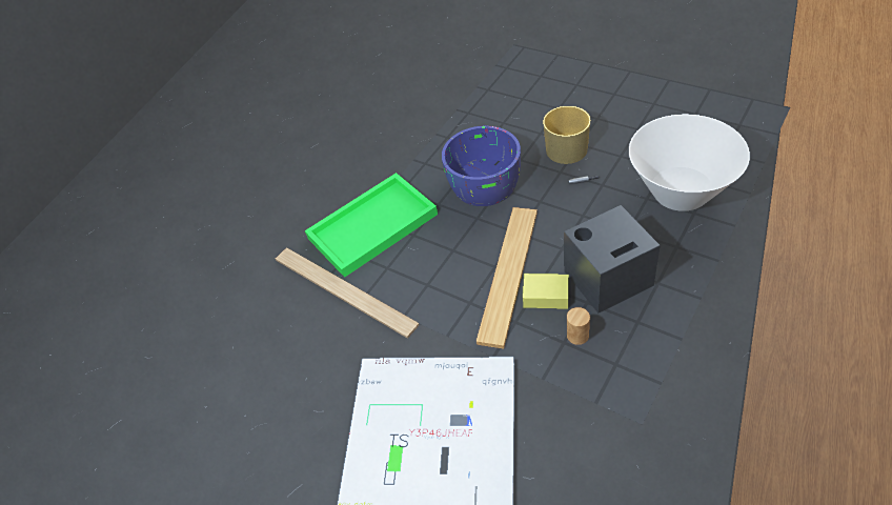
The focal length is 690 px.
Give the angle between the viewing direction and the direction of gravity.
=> About 41 degrees.
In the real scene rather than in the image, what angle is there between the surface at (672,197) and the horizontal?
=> About 63 degrees.
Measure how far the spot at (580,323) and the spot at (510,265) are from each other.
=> About 0.131 m.
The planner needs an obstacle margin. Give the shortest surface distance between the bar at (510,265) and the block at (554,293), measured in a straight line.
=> About 0.006 m.
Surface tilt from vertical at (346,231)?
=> About 90 degrees.
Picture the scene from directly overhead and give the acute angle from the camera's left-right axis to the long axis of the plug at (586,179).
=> About 5 degrees.
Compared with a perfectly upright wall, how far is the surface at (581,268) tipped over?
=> About 0 degrees.
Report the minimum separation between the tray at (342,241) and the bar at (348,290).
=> About 0.006 m.
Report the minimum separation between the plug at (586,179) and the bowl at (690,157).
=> About 0.060 m.
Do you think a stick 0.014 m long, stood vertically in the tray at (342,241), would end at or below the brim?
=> No.
